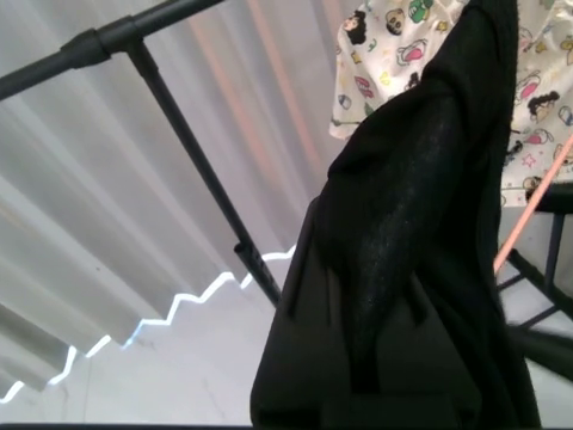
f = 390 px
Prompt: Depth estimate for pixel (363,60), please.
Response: 68.6 cm

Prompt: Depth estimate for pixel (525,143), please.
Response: 64.3 cm

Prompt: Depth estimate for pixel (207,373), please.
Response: 137.5 cm

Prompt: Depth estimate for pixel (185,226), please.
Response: 135.1 cm

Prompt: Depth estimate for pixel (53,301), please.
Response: 136.5 cm

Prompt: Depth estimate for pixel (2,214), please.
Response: 113.0 cm

